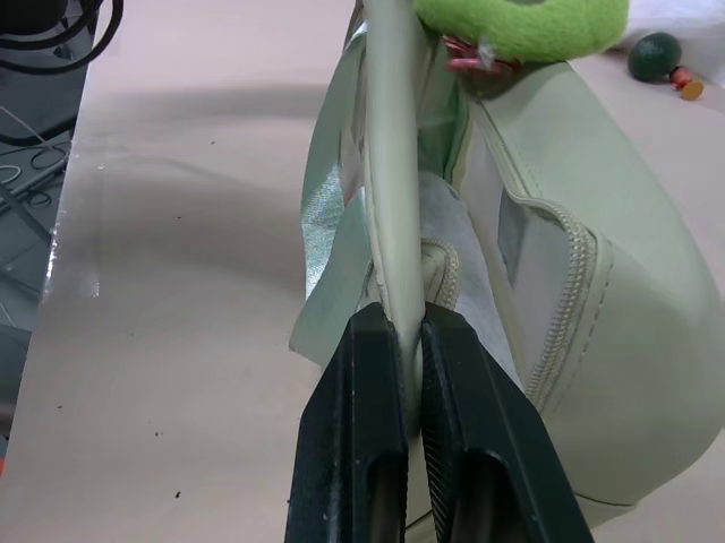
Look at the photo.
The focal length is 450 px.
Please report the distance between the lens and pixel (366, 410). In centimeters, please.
Roughly 6.3 centimeters.

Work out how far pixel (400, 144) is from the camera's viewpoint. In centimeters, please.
Roughly 10.2 centimeters.

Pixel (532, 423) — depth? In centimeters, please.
Roughly 6.5 centimeters.

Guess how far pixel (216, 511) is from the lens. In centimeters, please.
Roughly 18.5 centimeters.

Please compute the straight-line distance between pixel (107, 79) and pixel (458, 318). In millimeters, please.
Roughly 469 millimeters.

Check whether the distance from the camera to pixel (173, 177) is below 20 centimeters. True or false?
False.

